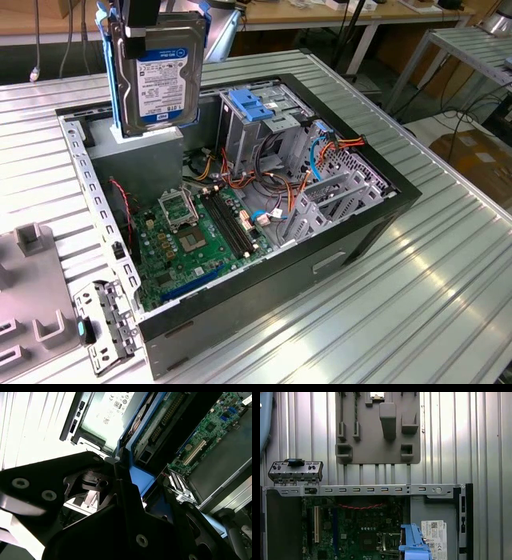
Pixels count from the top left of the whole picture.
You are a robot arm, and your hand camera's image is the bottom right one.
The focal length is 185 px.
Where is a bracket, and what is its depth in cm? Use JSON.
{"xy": [295, 470], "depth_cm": 32.6}
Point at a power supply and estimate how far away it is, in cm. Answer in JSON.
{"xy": [437, 540], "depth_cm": 31.0}
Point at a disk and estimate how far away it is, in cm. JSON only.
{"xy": [416, 559], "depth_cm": 12.5}
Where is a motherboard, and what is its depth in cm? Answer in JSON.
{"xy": [348, 535], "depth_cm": 44.4}
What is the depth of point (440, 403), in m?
0.47
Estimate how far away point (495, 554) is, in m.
0.48
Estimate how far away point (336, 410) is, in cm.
45.4
